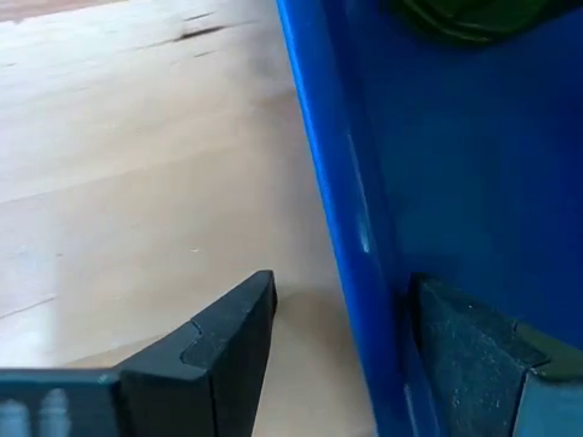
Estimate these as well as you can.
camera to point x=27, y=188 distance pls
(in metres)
0.102 metres
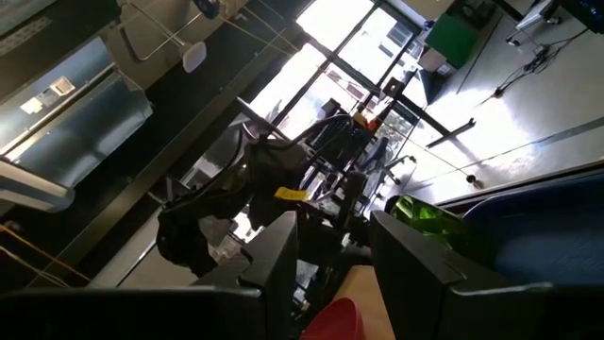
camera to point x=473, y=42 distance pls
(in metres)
4.076 metres
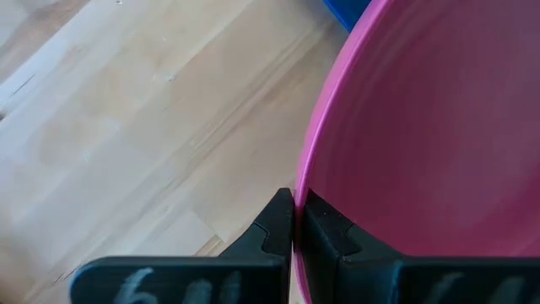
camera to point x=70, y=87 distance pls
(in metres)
0.225 metres
